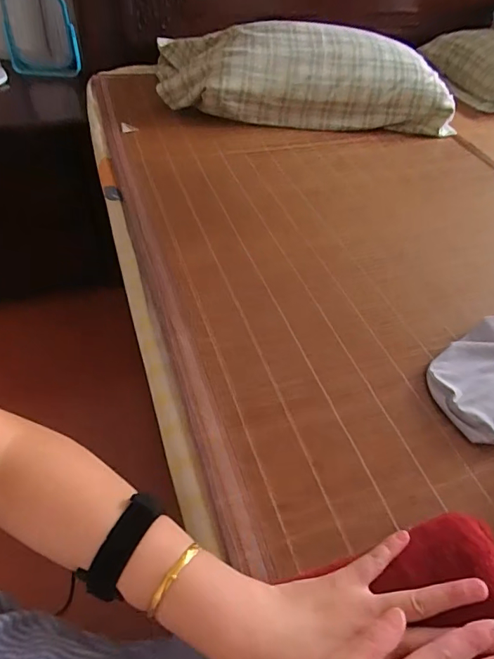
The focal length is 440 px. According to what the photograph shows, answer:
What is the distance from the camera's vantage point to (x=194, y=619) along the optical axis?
29.2 cm

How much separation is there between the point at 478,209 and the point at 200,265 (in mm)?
503

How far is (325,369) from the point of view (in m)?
0.530

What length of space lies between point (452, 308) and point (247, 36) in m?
0.732

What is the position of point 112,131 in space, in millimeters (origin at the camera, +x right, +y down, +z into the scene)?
(-261, -385, 857)

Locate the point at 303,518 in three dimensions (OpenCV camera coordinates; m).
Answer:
(0.053, 0.174, 0.413)

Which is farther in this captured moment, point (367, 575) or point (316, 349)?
point (316, 349)

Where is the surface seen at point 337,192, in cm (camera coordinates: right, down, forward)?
(16.6, -25.2, 80.2)

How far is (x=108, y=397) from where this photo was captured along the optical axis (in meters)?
1.313

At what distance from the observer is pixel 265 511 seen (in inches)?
16.20

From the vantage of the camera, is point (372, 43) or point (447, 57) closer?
point (372, 43)

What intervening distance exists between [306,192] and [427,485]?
0.576 m

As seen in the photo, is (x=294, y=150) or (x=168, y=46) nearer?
(x=294, y=150)

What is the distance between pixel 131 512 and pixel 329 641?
6.06 inches

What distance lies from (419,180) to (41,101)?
0.903 meters

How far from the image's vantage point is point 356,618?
0.984 feet

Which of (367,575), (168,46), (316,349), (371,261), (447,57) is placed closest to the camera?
(367,575)

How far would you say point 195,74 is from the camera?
3.022ft

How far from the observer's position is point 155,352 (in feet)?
1.836

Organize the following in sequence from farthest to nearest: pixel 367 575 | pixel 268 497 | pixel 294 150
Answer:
1. pixel 294 150
2. pixel 268 497
3. pixel 367 575

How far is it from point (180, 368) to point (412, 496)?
283 mm

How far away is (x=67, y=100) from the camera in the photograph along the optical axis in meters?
1.078

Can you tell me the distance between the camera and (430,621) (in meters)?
0.301
